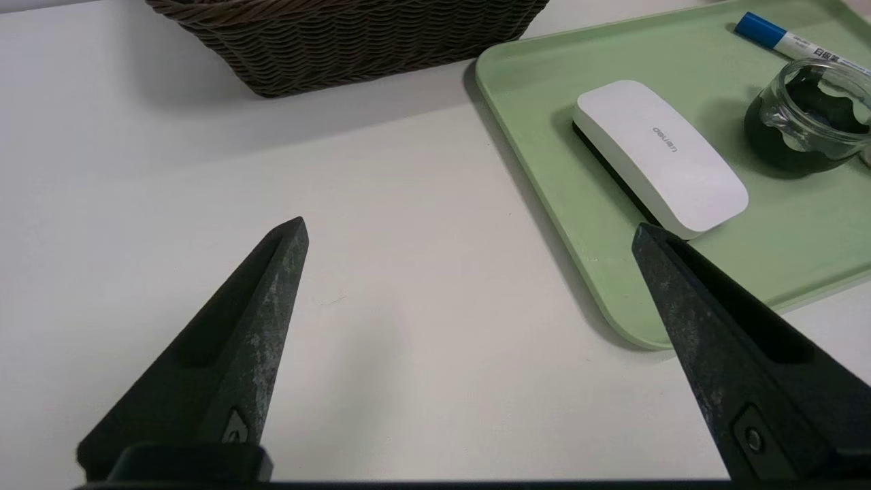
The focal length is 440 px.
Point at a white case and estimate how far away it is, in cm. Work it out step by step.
Position in the image: (660, 153)
Opposite edges: (602, 86), (719, 225)
Span in pixels = √((719 − 602)² + (225 − 86)²) = 182 px
True span ≈ 12.8 cm
Depth = focal length × true span ÷ span in pixels = 440 × 12.8 ÷ 182 = 30.9 cm
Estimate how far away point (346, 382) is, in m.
0.24
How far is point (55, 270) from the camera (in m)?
0.27
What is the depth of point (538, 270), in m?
0.28
